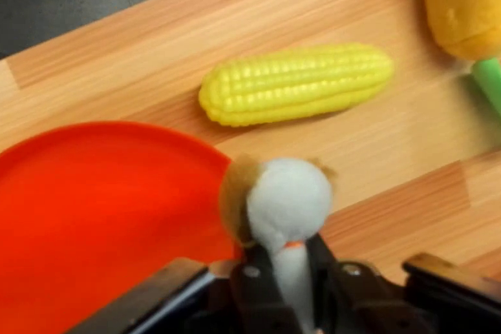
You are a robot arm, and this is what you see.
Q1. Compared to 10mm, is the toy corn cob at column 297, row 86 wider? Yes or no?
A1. yes

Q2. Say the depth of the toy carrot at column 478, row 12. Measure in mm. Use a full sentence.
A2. The z-distance from the camera to the toy carrot at column 478, row 12 is 221mm.

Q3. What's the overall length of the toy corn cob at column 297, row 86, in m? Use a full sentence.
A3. The span of the toy corn cob at column 297, row 86 along its longest direction is 0.096m.

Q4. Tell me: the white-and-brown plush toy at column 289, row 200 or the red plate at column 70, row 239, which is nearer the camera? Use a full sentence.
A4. Of the white-and-brown plush toy at column 289, row 200 and the red plate at column 70, row 239, the shallower in depth is the white-and-brown plush toy.

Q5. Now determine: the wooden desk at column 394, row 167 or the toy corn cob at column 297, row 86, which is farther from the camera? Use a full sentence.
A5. Of the pair the wooden desk at column 394, row 167 and the toy corn cob at column 297, row 86, the one farther out is the wooden desk.

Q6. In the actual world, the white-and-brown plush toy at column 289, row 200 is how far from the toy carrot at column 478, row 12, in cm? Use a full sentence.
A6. Taking depth into account, the white-and-brown plush toy at column 289, row 200 and the toy carrot at column 478, row 12 are 15.3cm apart.

